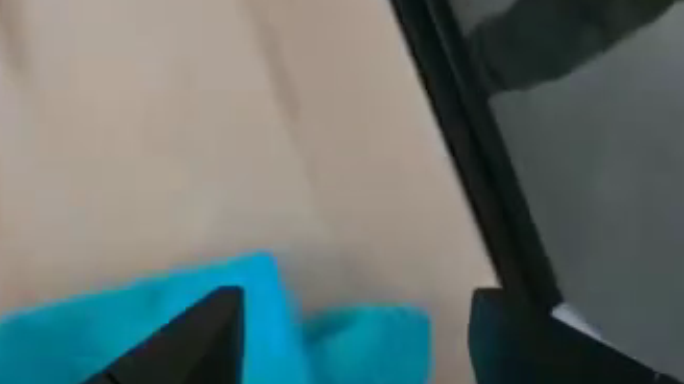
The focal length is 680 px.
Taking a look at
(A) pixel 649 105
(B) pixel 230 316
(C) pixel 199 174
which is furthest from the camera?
(A) pixel 649 105

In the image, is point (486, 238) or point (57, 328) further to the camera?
point (486, 238)

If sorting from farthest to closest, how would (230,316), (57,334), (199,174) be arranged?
(199,174) → (57,334) → (230,316)

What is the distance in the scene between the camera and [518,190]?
0.831 feet

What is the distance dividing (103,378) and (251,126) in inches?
6.03

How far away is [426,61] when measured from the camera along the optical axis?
242 millimetres

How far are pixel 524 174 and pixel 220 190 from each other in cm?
12.1

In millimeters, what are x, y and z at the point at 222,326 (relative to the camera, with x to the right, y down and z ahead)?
(-16, 17, 86)

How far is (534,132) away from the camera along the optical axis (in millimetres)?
269

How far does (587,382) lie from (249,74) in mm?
167

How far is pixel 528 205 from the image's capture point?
260 millimetres

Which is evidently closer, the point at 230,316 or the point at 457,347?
the point at 230,316

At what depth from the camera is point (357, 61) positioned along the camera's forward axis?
23.5 cm

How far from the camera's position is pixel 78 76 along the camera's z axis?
200mm

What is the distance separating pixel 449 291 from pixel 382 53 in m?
0.086

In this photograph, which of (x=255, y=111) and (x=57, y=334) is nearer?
(x=57, y=334)

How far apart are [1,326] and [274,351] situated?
0.072 m

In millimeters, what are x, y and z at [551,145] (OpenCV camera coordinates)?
(83, -19, 275)

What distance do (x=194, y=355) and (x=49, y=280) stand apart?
131mm

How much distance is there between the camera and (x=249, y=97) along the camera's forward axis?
219mm

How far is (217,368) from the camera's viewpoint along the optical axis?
0.082 metres

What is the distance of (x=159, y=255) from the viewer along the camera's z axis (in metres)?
0.201

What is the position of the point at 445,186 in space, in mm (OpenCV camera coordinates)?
(36, -2, 240)
